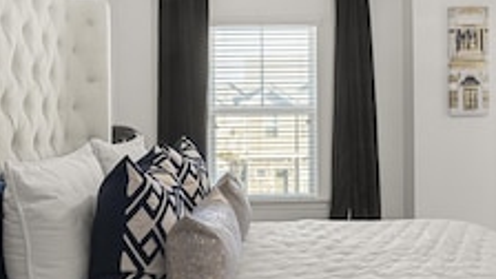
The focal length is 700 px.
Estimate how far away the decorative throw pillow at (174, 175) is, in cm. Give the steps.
Opposite edges: (155, 145), (205, 195)
Real size ≈ 24.0 cm
Apparent size = √((205 − 155)² + (195 − 145)²) = 71 px
Distance from the camera = focal length × real size ÷ apparent size = 700 × 24.0 ÷ 71 = 236.6 cm
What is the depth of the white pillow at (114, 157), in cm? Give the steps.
Opposite edges: (96, 158), (144, 138)
Real size ≈ 20.1 cm
Apparent size = √((144 − 96)² + (158 − 138)²) = 52 px
Distance from the camera = focal length × real size ÷ apparent size = 700 × 20.1 ÷ 52 = 270.6 cm
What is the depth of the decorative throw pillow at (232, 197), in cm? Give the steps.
Opposite edges: (217, 180), (249, 230)
Real size ≈ 23.4 cm
Apparent size = √((249 − 217)² + (230 − 180)²) = 59 px
Distance from the camera = focal length × real size ÷ apparent size = 700 × 23.4 ÷ 59 = 277.6 cm
